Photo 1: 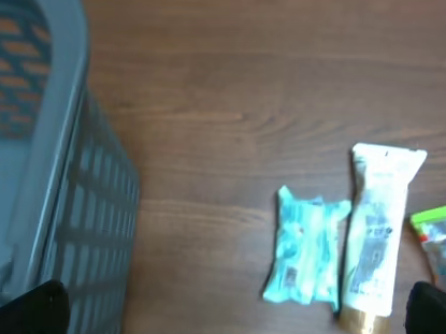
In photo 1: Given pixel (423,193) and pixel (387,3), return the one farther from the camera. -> Pixel (387,3)
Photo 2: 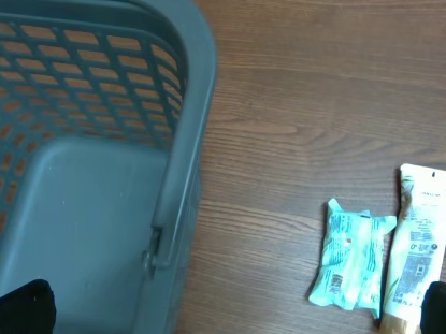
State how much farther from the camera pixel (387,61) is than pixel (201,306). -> 74 mm
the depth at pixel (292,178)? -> 462 mm
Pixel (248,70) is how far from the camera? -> 515 mm
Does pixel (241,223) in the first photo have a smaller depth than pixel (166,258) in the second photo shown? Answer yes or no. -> No
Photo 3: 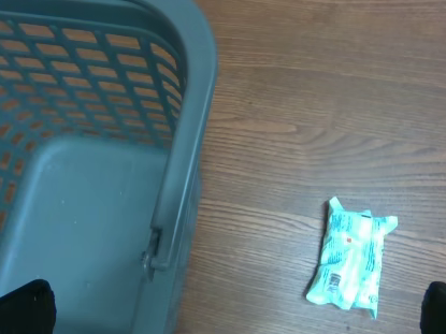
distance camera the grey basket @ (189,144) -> 186 mm
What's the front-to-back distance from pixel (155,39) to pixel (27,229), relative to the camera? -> 222 mm
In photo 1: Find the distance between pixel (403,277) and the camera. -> 389 mm
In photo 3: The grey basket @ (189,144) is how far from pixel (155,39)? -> 96 mm
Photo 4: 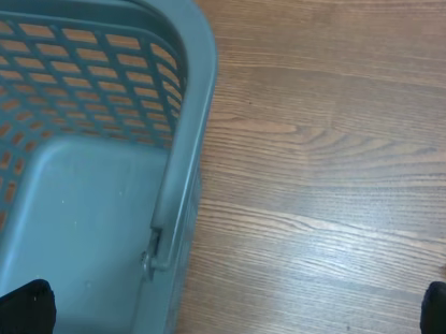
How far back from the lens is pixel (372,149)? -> 462 mm
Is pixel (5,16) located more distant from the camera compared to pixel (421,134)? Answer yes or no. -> No
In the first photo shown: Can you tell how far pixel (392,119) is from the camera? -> 439 mm
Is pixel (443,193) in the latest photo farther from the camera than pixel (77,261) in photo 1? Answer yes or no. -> Yes
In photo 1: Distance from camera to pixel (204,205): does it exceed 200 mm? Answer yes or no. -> Yes
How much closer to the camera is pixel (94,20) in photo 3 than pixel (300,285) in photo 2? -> 180 mm
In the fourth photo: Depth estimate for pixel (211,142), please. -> 485 mm
